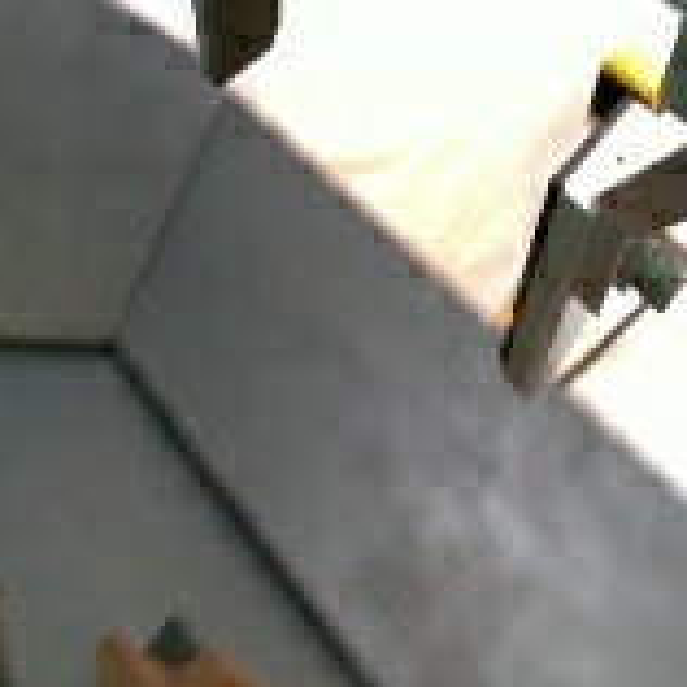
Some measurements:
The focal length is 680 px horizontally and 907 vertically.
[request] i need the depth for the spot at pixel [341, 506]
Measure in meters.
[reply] The camera is 0.427 meters from the spot at pixel [341, 506].
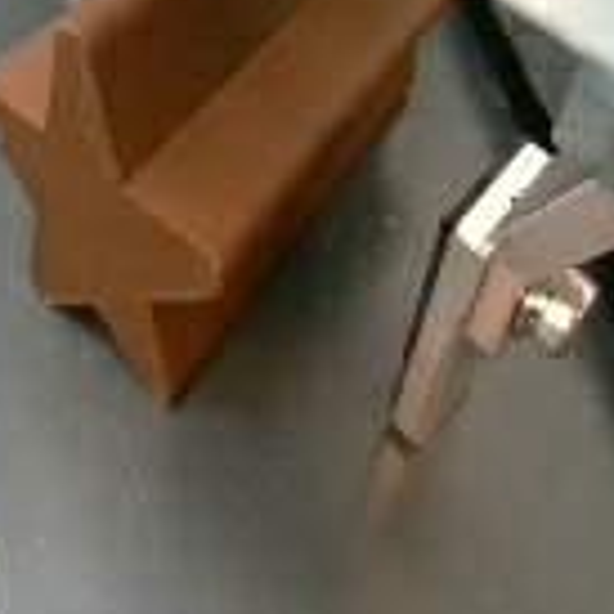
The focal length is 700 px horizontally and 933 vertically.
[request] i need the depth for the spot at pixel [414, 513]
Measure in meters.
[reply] The camera is 0.124 meters from the spot at pixel [414, 513].
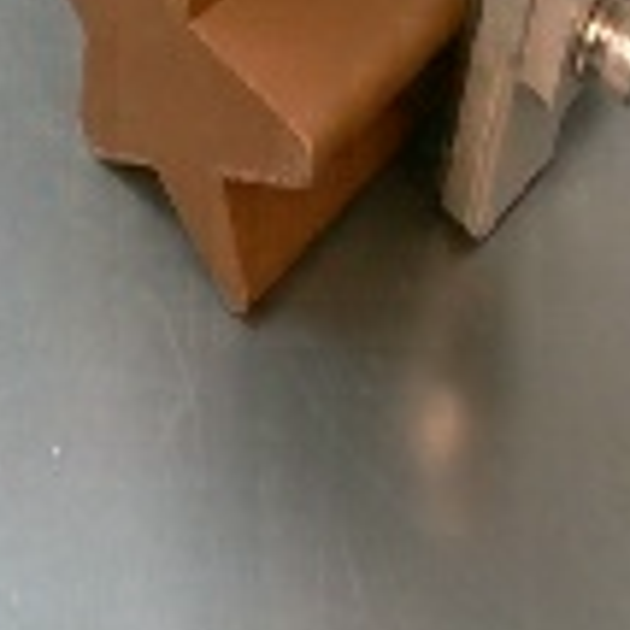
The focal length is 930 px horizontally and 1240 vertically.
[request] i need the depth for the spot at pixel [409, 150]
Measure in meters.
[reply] The camera is 0.144 meters from the spot at pixel [409, 150].
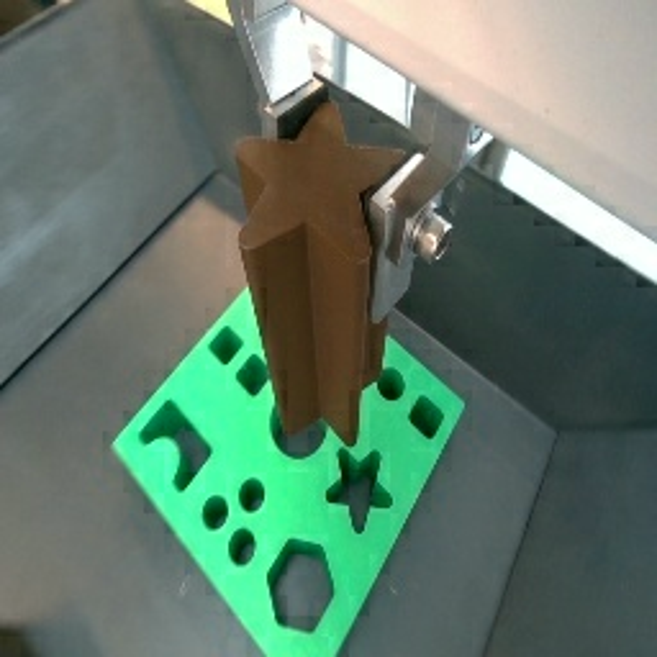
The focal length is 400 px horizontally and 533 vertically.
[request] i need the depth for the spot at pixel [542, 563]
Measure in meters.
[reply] The camera is 0.345 meters from the spot at pixel [542, 563].
